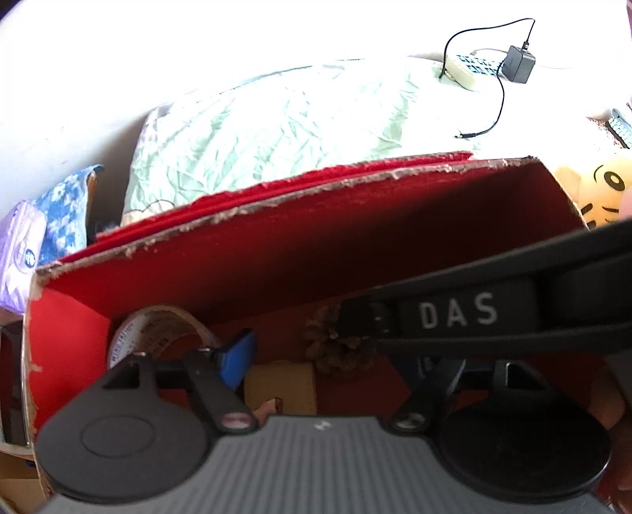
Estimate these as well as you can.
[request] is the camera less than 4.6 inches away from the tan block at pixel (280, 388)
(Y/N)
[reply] N.
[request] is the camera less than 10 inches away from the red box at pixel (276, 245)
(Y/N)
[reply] Y.
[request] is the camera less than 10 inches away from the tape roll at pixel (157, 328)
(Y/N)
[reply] Y.
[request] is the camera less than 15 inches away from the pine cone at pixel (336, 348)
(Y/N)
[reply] Y.
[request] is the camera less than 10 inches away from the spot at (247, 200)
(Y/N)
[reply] Y.
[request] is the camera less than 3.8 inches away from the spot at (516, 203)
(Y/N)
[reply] N.
